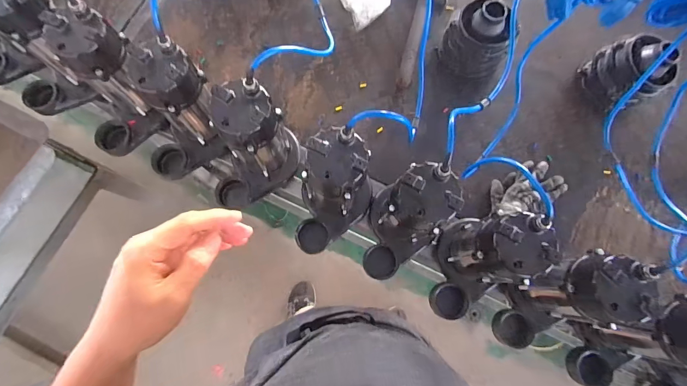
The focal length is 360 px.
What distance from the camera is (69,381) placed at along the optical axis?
0.933ft

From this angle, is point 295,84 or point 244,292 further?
point 244,292

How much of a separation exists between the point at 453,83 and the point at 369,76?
0.189m

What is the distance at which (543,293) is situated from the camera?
602mm

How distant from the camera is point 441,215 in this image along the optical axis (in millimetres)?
499

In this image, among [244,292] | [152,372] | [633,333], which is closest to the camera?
[633,333]

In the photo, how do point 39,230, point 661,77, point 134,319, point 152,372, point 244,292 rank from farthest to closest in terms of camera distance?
1. point 244,292
2. point 152,372
3. point 39,230
4. point 661,77
5. point 134,319

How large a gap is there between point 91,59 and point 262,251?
94.0cm

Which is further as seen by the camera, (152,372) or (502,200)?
(152,372)

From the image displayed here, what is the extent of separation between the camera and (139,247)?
298mm

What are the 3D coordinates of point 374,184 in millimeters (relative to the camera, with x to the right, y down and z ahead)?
(63, -17, 735)

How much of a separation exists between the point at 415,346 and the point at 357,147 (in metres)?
0.277

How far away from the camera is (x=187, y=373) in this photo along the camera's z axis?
1218 mm

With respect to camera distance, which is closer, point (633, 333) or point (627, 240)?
point (633, 333)

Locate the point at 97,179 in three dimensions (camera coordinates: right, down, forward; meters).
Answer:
(-0.628, -0.034, 0.919)

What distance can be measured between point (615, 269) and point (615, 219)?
1.124ft

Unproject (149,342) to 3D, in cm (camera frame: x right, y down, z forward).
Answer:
(-16.6, 12.7, 30.7)

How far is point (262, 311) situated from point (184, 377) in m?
0.326

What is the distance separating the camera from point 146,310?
0.295 metres

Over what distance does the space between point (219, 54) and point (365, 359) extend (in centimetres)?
71.4

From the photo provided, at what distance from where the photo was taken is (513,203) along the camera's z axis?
708 millimetres

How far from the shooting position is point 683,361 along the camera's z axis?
496 mm

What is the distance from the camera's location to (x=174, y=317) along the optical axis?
1.013 feet
